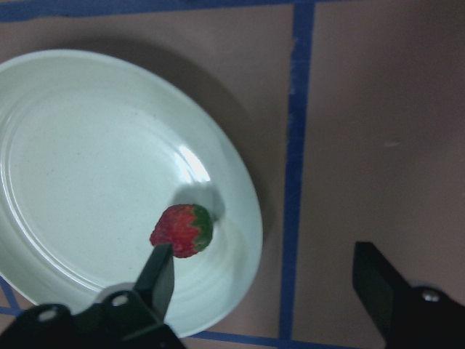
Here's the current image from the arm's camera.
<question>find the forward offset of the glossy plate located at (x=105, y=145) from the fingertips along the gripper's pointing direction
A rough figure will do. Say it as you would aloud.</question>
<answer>Two inches.</answer>
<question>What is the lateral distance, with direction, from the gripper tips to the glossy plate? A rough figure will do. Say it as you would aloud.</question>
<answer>Four inches left.</answer>
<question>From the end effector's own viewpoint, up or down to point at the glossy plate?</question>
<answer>Up.</answer>
